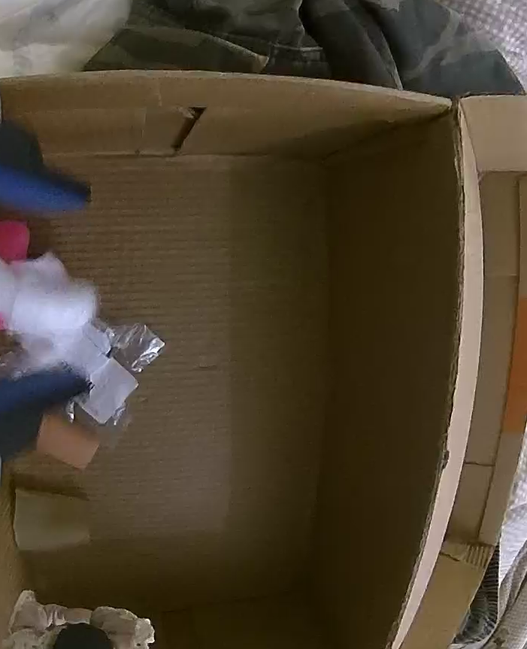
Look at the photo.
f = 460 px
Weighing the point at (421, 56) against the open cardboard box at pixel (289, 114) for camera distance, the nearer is the open cardboard box at pixel (289, 114).
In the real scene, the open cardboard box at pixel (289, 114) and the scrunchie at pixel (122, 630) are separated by 20 cm, point to point.
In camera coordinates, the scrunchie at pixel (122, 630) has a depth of 15 cm.
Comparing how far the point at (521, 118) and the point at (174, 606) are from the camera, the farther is the point at (174, 606).
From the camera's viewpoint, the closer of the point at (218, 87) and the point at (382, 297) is the point at (218, 87).
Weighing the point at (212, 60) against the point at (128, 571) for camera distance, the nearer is the point at (212, 60).
